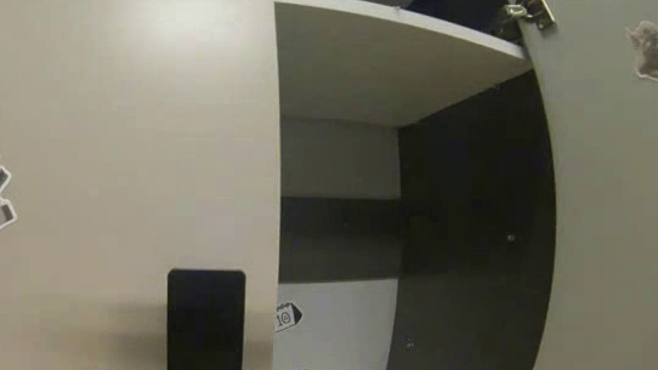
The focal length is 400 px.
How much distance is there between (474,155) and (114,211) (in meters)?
0.339

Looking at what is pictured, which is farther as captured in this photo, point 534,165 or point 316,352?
point 316,352

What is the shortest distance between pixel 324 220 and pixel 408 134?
16.6 cm

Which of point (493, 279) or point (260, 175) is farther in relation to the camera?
point (493, 279)

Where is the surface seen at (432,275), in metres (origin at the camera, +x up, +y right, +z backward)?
(-0.115, 0.126, -0.435)

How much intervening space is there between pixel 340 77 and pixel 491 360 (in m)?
0.329

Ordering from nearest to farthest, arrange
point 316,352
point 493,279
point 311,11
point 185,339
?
point 185,339 < point 311,11 < point 493,279 < point 316,352

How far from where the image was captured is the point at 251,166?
173 millimetres

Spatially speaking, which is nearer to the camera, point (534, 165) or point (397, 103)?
point (534, 165)

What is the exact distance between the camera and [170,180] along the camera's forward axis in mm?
158

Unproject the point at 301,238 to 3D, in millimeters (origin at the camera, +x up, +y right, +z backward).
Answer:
(-74, -32, -469)

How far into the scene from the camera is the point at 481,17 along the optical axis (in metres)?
0.329

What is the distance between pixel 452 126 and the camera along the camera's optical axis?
1.358 feet

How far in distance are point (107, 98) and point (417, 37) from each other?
0.215 meters

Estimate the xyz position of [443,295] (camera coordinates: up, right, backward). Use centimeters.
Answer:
(-13.4, 13.5, -40.9)

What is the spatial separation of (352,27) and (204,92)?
5.26 inches

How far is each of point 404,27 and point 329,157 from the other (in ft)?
0.844

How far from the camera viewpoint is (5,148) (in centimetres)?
13.0

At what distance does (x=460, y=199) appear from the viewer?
401mm

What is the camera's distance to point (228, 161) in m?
0.169

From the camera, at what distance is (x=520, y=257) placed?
311mm

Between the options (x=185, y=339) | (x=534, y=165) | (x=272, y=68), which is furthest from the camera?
(x=534, y=165)

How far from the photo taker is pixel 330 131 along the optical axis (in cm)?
48.8
